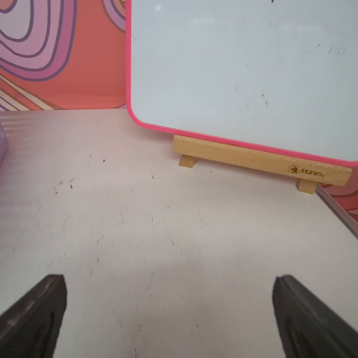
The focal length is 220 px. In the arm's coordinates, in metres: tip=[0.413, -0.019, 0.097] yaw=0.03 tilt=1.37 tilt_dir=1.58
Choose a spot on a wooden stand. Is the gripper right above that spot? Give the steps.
Wooden stand: pixel (259, 161)
Spot straight below the gripper: (165, 349)
Offset right in the image ≈ 0.102 m
Offset up in the image ≈ 0.158 m
Image right, in the arm's axes = (cos(yaw), sin(yaw)) = (cos(0.03), sin(0.03)) = (1.000, 0.030)
Image up, in the arm's axes = (-sin(yaw), cos(yaw)) = (-0.030, 1.000)
Move = offset right × image right + offset up × image up = 0.102 × (1.000, 0.030) + 0.158 × (-0.030, 1.000) = (0.097, 0.161) m
New position = tip + move = (0.413, -0.019) + (0.097, 0.161) = (0.510, 0.142) m
Distance to move = √(0.097² + 0.161²) = 0.188 m
Lined up (within 0.02 m)? 0.188 ≥ 0.02, so no
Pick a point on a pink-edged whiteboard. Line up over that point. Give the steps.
Pink-edged whiteboard: pixel (276, 56)
Spot straight below the gripper: (165, 349)
Offset right in the image ≈ 0.090 m
Offset up in the image ≈ 0.177 m
Image right, in the arm's axes = (cos(yaw), sin(yaw)) = (cos(0.03), sin(0.03)) = (1.000, 0.030)
Image up, in the arm's axes = (-sin(yaw), cos(yaw)) = (-0.030, 1.000)
Move = offset right × image right + offset up × image up = 0.090 × (1.000, 0.030) + 0.177 × (-0.030, 1.000) = (0.085, 0.180) m
New position = tip + move = (0.413, -0.019) + (0.085, 0.180) = (0.498, 0.161) m
Distance to move = √(0.085² + 0.180²) = 0.199 m
Lined up to begin with (within 0.02 m)? 0.199 ≥ 0.02, so no
